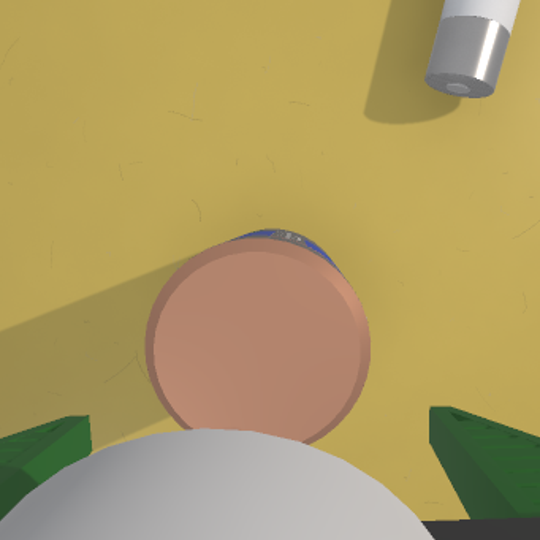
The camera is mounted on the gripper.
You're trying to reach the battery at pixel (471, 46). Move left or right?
right

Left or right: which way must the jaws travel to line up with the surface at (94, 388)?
left

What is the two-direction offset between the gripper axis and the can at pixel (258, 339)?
0.2 inches left, 0.5 inches up

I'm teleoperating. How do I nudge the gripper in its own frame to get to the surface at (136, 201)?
2.9 inches left, 2.3 inches up, 6.0 inches forward

